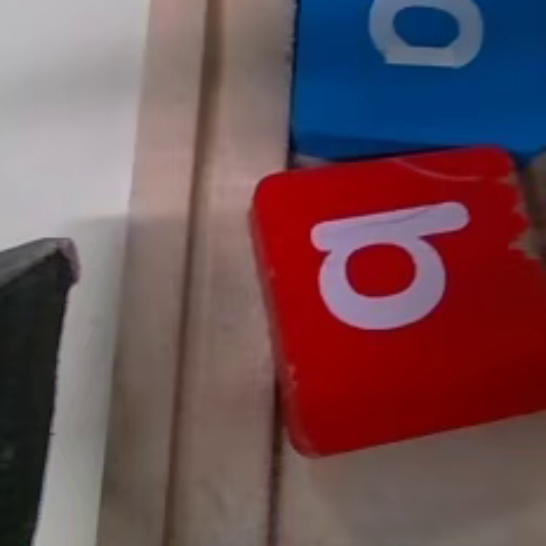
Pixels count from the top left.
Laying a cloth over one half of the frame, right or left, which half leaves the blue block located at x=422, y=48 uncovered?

left

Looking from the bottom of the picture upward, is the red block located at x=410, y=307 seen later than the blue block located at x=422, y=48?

no

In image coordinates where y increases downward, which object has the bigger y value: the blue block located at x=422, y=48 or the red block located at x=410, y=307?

the red block

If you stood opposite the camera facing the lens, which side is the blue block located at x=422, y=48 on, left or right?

left

